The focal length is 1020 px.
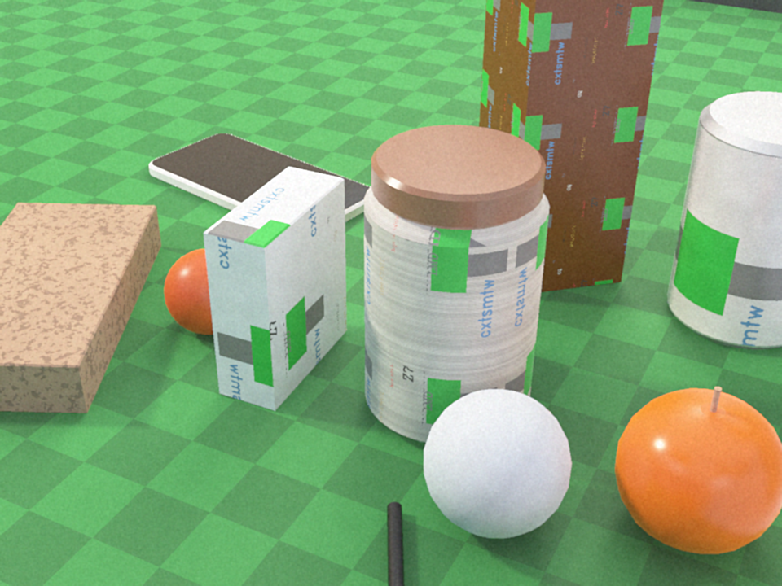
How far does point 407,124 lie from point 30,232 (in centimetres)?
30.1

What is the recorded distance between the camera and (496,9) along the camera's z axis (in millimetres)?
517

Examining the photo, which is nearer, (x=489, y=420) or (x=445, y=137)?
(x=489, y=420)

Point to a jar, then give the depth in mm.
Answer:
(450,270), 391 mm

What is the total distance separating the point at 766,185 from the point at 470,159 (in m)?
0.148

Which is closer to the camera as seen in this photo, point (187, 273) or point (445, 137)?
point (445, 137)

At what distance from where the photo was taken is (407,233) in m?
0.391

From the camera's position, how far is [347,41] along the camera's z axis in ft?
2.971

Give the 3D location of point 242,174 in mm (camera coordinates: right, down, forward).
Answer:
(-95, -76, 655)

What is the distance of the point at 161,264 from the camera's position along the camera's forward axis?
575 millimetres

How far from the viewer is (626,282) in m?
0.563

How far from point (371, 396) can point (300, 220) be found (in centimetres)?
8.4

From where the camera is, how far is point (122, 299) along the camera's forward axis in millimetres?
514

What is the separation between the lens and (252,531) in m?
0.402

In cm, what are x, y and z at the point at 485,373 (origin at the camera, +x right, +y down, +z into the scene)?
(3.9, 3.3, 42.0)

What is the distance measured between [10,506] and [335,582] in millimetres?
138

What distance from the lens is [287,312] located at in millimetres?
453

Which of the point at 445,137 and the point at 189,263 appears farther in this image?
the point at 189,263
